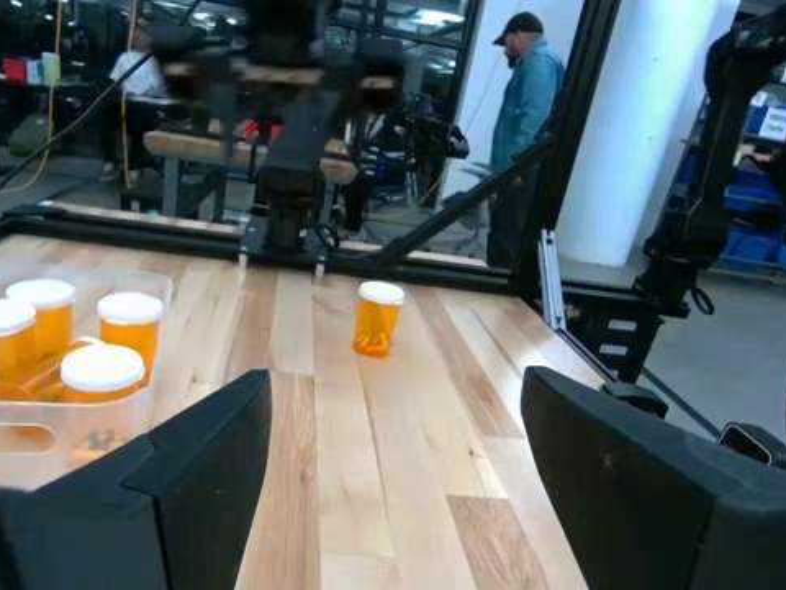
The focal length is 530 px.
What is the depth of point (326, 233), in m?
0.785
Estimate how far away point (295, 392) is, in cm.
45.6
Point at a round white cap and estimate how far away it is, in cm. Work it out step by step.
Pixel: (126, 308)
Edge pixels: (97, 308), (162, 308)
Size in the image = 162 - 97 = 65 px
Real size ~ 4.0 cm
Distance = focal length * real size / size in the image = 530 * 4.0 / 65 = 32.6 cm
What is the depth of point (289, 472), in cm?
36.2
